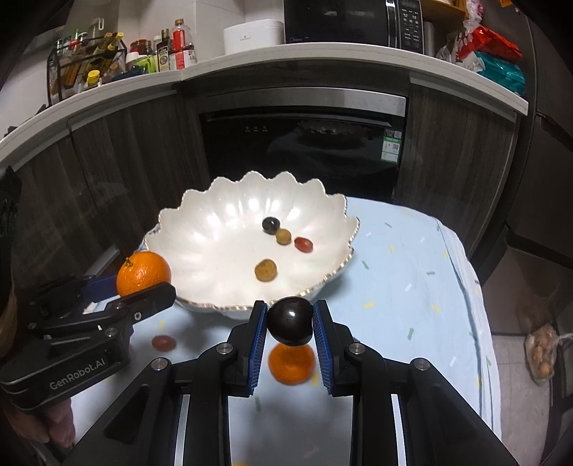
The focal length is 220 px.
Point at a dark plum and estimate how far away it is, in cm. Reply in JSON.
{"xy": [290, 321], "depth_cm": 10.9}
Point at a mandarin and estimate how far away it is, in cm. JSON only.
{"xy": [143, 273], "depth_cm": 12.5}
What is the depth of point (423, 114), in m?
0.369
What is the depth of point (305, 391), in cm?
17.7
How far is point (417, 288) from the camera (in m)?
0.256
